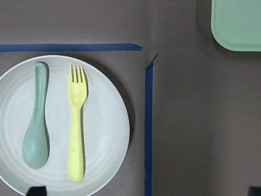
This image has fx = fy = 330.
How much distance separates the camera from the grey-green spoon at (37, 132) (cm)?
45.6

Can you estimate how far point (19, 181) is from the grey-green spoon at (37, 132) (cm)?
8.3

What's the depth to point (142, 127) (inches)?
18.3

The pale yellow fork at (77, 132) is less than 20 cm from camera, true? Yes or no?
no

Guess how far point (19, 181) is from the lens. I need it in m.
0.477

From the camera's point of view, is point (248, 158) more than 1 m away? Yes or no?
no

